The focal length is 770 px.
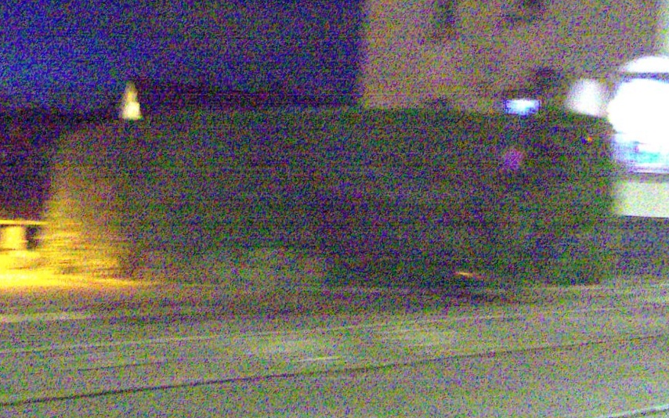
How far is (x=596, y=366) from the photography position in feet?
23.3

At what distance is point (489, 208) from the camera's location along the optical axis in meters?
11.8

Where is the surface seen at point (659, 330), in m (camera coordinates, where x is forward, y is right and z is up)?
(9.13, 3.73, -1.35)

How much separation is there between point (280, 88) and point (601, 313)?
43092 mm

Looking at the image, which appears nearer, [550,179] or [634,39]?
[550,179]

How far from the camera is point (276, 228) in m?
12.3

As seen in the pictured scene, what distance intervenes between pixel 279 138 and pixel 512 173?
12.1 feet

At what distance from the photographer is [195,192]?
12.9 metres

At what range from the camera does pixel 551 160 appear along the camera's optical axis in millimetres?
12420

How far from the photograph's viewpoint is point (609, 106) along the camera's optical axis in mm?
15068

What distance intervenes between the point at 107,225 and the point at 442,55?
8866 mm

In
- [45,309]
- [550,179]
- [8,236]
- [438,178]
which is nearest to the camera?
[45,309]

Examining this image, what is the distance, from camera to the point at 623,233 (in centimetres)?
1493

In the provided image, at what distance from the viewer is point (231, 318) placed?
819 centimetres

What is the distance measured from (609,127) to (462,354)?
908cm

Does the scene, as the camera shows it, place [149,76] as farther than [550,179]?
Yes

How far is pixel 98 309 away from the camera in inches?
331

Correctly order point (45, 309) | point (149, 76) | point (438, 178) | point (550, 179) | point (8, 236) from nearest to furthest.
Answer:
point (45, 309), point (438, 178), point (550, 179), point (8, 236), point (149, 76)

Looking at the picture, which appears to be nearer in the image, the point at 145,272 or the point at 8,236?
the point at 145,272

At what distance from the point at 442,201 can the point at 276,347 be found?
207 inches

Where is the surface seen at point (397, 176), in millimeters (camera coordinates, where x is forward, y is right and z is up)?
(11555, 926, 458)

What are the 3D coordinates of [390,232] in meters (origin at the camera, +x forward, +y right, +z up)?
(11.69, 0.83, -0.34)

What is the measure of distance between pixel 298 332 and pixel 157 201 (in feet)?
22.5
